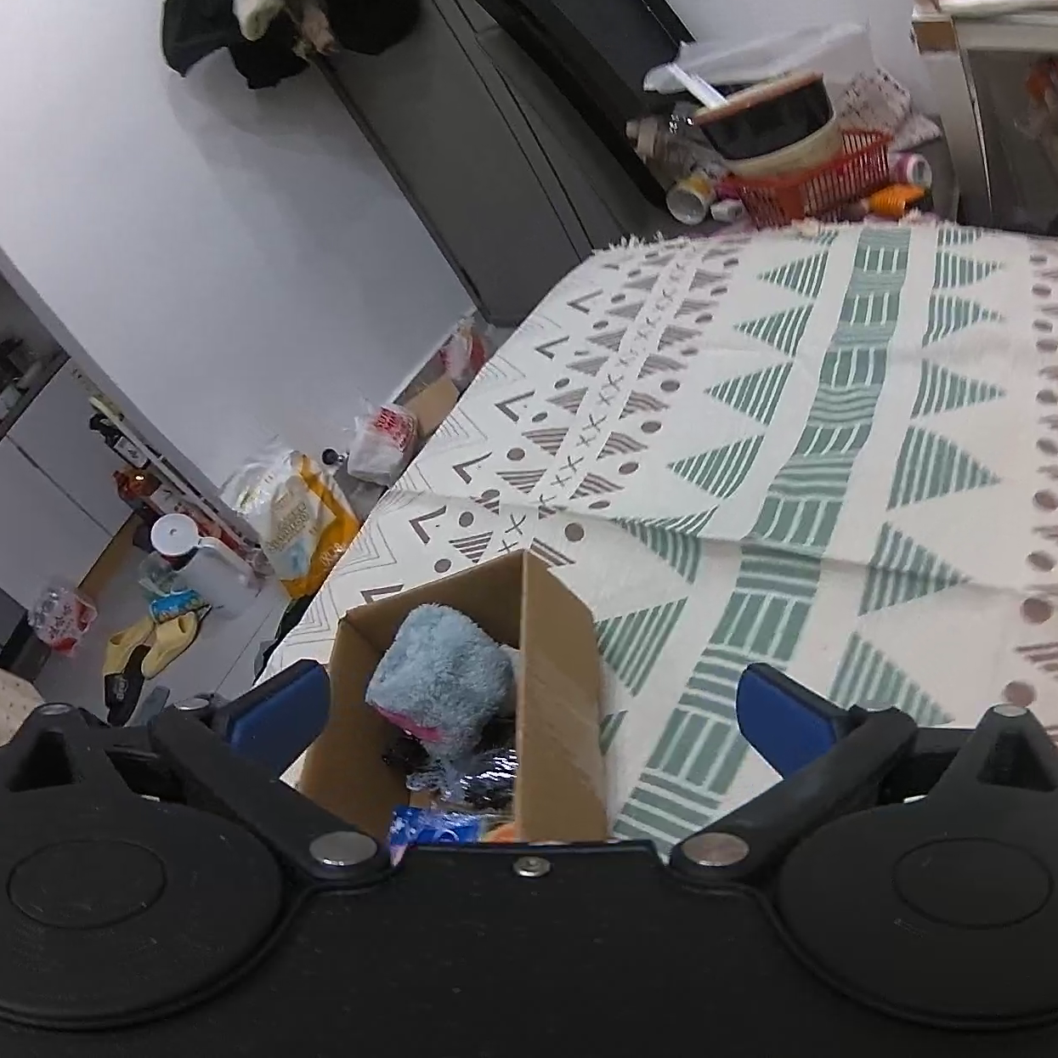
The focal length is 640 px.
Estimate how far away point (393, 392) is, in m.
1.652
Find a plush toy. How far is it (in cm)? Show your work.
Position in the image: (444, 676)
Endpoints: (408, 731), (478, 625)
Apparent span = sqrt((478 - 408)^2 + (731 - 625)^2) = 127 px
True span: about 7.2 cm
Distance from the camera = focal length * true span / apparent span = 640 * 7.2 / 127 = 36.3 cm
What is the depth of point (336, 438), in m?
1.559
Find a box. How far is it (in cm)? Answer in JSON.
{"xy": [572, 691], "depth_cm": 33.6}
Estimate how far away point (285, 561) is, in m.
1.327
